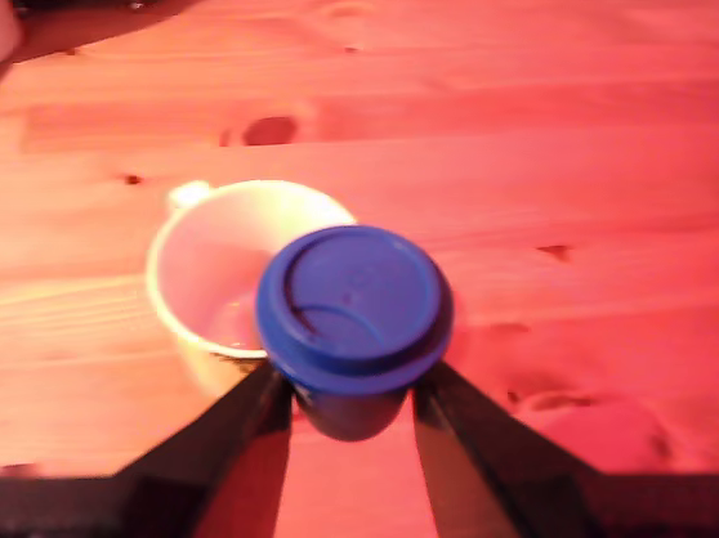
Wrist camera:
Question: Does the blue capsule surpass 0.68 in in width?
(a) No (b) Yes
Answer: (b) Yes

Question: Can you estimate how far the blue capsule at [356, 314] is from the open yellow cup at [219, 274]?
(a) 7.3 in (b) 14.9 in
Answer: (a) 7.3 in

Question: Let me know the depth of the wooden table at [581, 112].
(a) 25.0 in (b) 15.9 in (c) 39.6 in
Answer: (b) 15.9 in

